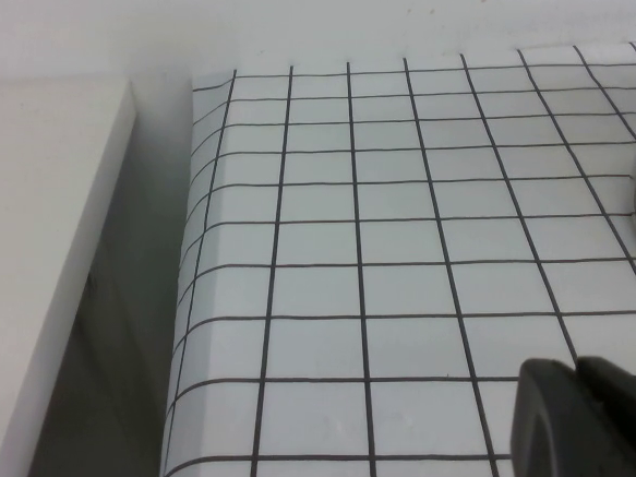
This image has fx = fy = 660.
How far is the spot at pixel (319,42) located from the white ledge near (30,243)? Give it in meters. Answer in JSON. Answer: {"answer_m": 0.272}
How far away does the white ledge near (30,243) sit from the point where this was shot? Give it in meters. Answer in JSON. Answer: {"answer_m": 0.397}
What distance separates the spot at pixel (74,285) from the camera? Give it in meters. Answer in JSON. Answer: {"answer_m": 0.389}
I need to know if the spot at pixel (484,207) is closer than 0.6 metres to the camera. Answer in JSON. Answer: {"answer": true}
Tell me the distance from the viewpoint to the spot at pixel (208,40). Give it in meters. Answer in JSON. Answer: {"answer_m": 0.524}
Estimate how far from the lens the spot at pixel (319,42) is. Give it in meters. Answer in JSON. Answer: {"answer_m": 0.530}
How long would a straight line from the spot at pixel (280,11) to the spot at pixel (443,370) be? Give it in meters. Answer in JSON. Answer: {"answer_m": 0.329}
What's the distance from my viewpoint to the spot at pixel (443,370)? Give it in meters. Answer in JSON. Answer: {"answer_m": 0.302}
